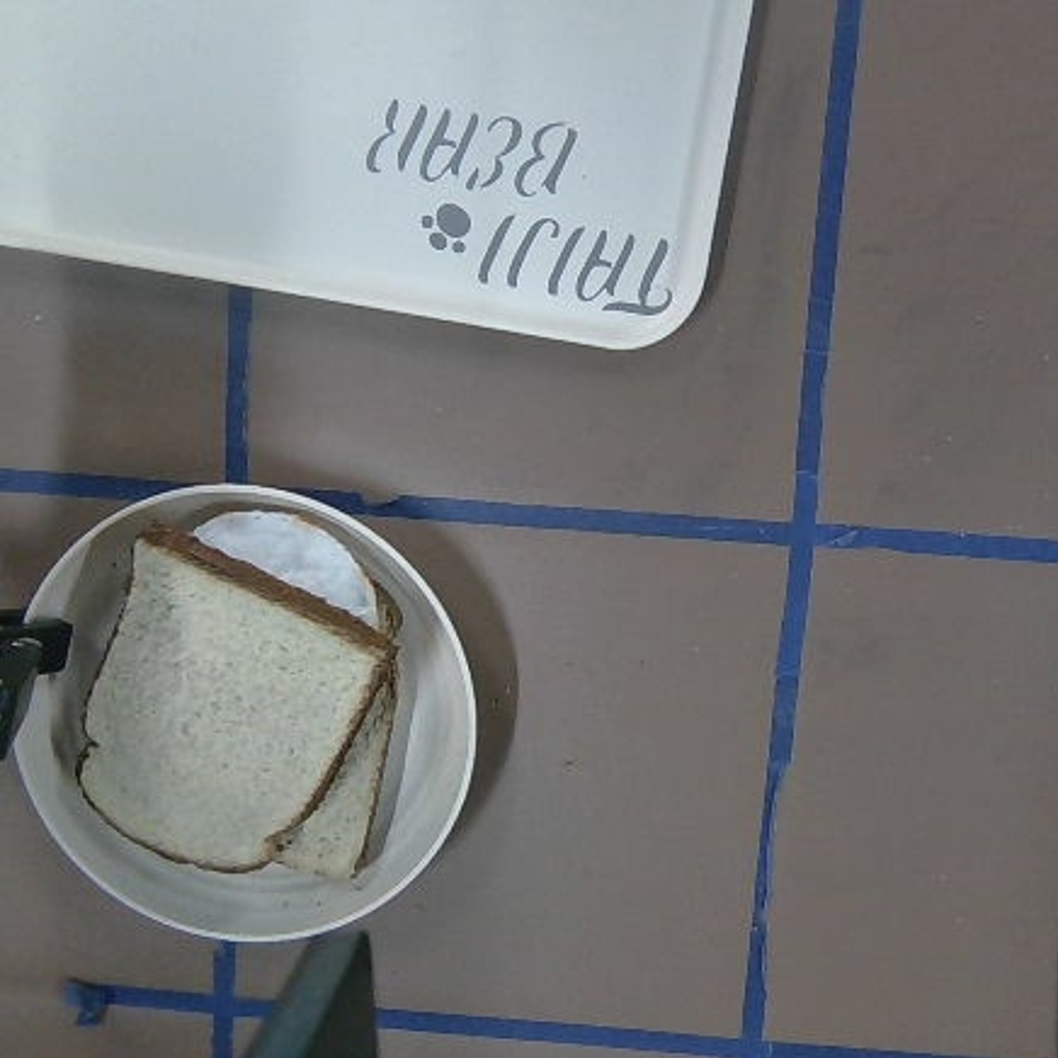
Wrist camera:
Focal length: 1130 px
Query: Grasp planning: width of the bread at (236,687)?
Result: ~10.6 centimetres
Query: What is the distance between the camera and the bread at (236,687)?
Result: ~45.8 centimetres
